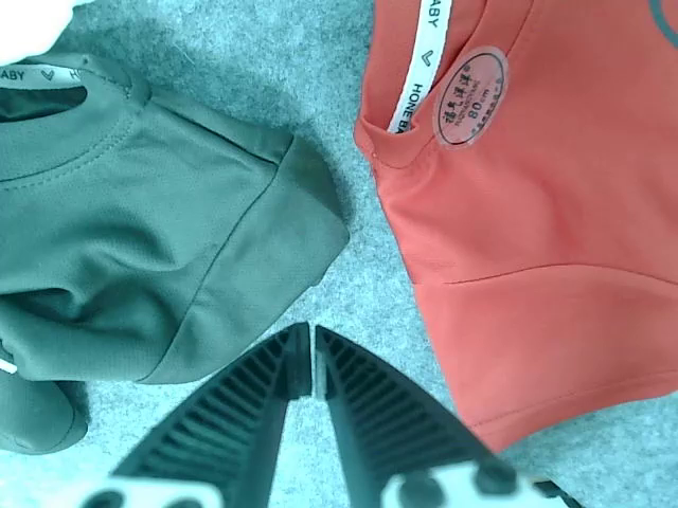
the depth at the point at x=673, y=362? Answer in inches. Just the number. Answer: 9.1
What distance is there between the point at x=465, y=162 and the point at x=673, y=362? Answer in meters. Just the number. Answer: 0.147
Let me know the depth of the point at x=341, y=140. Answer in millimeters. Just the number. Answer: 199
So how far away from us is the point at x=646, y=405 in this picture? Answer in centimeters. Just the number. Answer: 24.0
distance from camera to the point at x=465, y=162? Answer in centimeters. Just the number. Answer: 19.2
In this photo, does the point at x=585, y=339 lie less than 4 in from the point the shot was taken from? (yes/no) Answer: No
